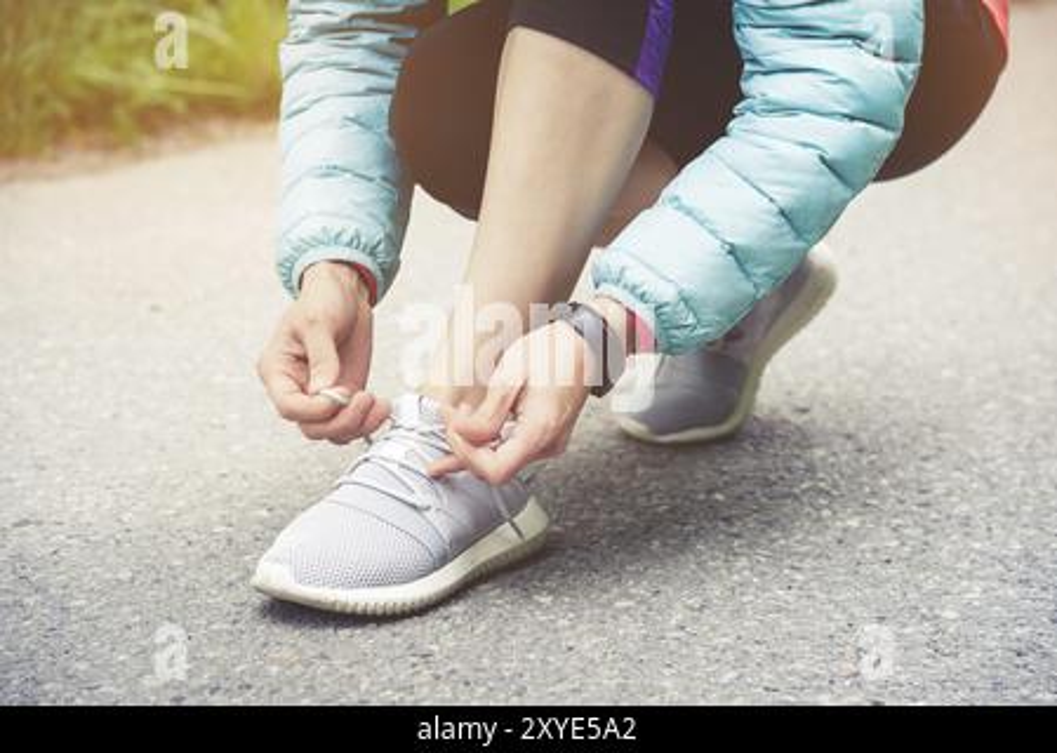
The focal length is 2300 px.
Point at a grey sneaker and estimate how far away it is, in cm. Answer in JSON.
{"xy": [401, 528], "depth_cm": 167.3}
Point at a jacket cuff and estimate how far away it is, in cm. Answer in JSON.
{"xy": [337, 255], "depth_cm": 174.8}
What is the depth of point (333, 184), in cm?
178.1
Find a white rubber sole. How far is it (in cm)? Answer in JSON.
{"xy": [417, 589], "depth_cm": 166.4}
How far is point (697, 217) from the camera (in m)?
1.650
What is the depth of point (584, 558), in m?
1.784
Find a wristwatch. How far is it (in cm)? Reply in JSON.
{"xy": [594, 342], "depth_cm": 161.6}
